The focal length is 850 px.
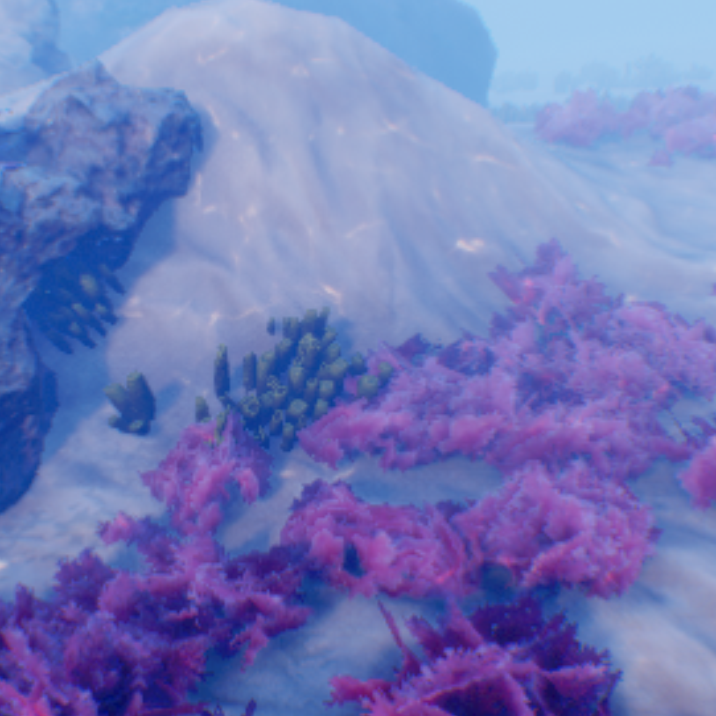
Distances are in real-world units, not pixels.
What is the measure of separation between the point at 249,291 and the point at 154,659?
4963 millimetres

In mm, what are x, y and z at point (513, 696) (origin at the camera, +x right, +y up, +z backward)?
(765, -1730, -4473)

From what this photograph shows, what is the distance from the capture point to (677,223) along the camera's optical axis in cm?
1270

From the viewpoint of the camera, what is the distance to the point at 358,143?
9926 millimetres

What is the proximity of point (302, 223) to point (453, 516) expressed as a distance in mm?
3981

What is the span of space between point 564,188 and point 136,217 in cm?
637

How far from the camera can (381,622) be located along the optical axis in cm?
564

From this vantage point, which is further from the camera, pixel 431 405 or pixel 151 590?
pixel 431 405

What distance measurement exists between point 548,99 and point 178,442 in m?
29.1

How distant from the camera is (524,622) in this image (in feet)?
16.7

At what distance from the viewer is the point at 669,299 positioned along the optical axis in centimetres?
1068

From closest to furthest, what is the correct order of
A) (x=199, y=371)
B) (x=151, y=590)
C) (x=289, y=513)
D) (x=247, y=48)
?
(x=151, y=590) → (x=289, y=513) → (x=199, y=371) → (x=247, y=48)

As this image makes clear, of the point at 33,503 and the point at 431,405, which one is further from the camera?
the point at 431,405

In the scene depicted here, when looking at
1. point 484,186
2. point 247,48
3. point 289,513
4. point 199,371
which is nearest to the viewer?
point 289,513

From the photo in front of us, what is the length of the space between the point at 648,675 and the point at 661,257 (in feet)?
24.9

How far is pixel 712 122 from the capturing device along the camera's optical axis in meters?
15.4

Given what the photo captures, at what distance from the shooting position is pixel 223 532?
678 cm

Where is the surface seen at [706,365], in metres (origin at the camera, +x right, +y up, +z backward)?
(3.38, -0.07, -8.87)

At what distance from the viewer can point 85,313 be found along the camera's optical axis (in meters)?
8.22

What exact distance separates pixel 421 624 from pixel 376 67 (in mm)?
7829

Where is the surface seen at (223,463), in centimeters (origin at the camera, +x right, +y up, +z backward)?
(-116, -88, -698)

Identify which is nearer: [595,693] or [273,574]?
[595,693]

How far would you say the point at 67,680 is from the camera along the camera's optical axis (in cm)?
434
